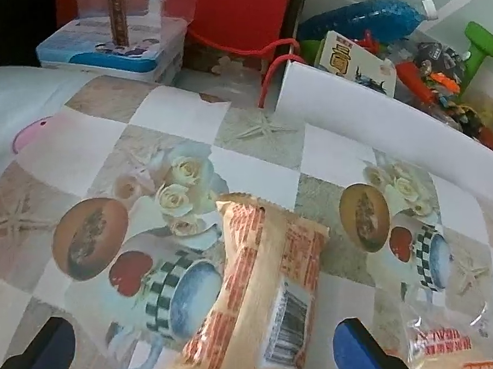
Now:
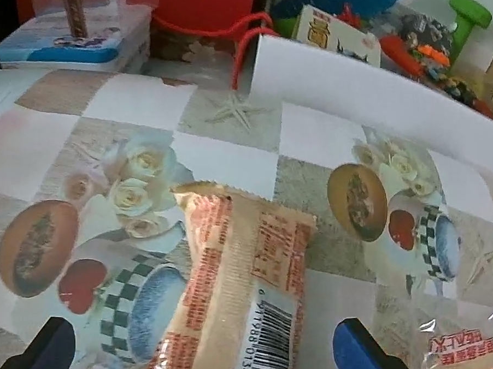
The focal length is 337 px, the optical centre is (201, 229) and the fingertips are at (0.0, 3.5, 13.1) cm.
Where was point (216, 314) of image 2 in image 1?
[251, 299]
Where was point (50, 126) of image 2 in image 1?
[100, 130]
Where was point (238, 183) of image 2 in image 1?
[266, 195]
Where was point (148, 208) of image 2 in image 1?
[189, 210]
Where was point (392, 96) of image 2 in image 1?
[402, 124]
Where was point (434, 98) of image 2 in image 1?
[440, 127]
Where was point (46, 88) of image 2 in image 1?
[93, 93]
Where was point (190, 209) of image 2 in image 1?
[229, 215]
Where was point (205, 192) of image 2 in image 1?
[243, 202]
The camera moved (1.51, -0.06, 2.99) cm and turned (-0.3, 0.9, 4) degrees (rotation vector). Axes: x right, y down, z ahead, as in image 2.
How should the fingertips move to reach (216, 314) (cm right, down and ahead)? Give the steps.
In image 1: (251, 299)
Lens distortion: small
Without the rotation = (251, 299) rotated by (0.3, -0.9, -4) degrees = (250, 294)
Shift in x = 250 - 216 = 34 px
Pixels from centre = 250 - 201 = 49 px
Depth = (focal length * move right - pixels from centre * move ahead) / shift = (337 * 1.51 - 49 * 2.99) / 34 = (508.87 - 146.51) / 34 = 362.36 / 34 = 10.7 cm
Right of the camera = (x - centre x) * depth / focal length = (216 - 201) * 10.7 / 337 = 0.5 cm
Down from the camera = (y - centre y) * depth / focal length = (314 - 229) * 10.7 / 337 = 2.7 cm
Offset = (right, down, depth) - fingertips = (0.5, 2.7, 10.7) - (0.0, 3.5, 13.1) = (0.5, -0.8, -2.4) cm
Between the fingers? maybe
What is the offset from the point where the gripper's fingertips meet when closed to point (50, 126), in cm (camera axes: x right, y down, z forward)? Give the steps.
In image 1: (100, 130)
Lens distortion: too large to triangulate
Depth by eye ~ 18.6 cm
Right of the camera ~ -9.4 cm
Down from the camera ~ -6.3 cm
Offset = (right, down, depth) - fingertips = (-9.4, -6.3, 18.6) - (0.0, 3.5, 13.1) = (-9.4, -9.8, 5.5) cm
Between the fingers? no
